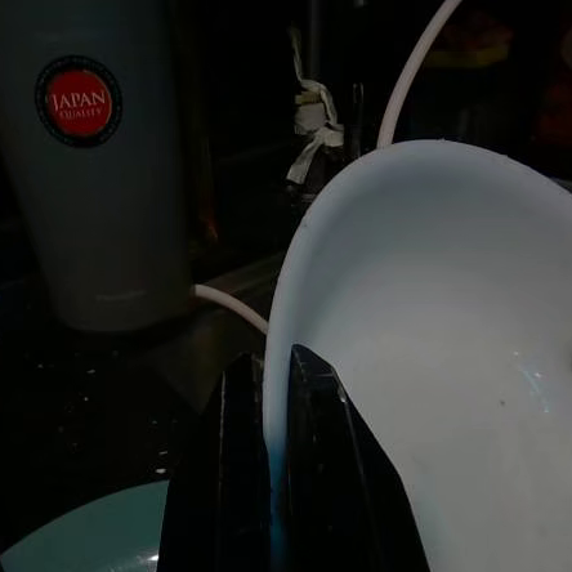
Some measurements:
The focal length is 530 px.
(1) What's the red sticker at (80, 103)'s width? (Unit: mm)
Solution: 45 millimeters
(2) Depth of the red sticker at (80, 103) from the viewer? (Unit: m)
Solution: 0.29 meters
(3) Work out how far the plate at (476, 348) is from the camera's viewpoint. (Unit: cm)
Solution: 15 centimeters
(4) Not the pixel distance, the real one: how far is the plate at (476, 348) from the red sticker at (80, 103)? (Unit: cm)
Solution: 24 centimeters
